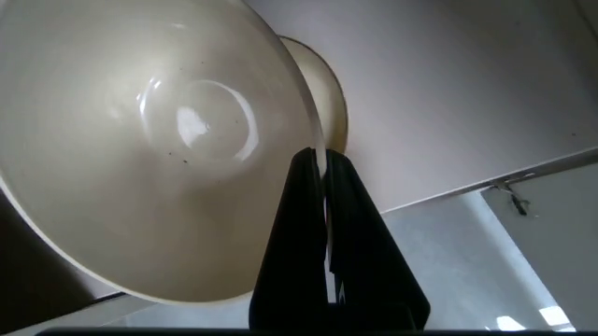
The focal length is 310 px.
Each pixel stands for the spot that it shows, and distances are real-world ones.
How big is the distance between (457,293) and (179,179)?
1.804ft

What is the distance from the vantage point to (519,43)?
0.645 ft

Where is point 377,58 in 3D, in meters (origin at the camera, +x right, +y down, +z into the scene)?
(0.059, -0.081, 0.231)

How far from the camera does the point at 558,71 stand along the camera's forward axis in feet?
0.592

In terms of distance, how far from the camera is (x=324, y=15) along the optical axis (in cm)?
25.1

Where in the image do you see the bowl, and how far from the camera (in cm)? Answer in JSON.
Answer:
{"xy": [159, 131], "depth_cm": 18.4}

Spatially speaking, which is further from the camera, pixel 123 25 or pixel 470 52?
pixel 470 52

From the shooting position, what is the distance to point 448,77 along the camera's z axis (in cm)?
21.0

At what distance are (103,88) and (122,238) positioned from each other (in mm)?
82

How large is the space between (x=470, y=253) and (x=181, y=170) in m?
0.543

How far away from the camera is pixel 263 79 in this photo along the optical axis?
6.05 inches

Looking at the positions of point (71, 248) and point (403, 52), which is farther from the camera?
point (403, 52)

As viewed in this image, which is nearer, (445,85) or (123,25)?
(123,25)

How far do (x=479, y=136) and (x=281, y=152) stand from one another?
132 millimetres

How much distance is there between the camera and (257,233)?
0.162 metres

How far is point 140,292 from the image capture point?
0.502ft

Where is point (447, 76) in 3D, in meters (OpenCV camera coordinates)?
(0.102, -0.062, 0.211)

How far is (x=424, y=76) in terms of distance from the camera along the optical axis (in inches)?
8.52
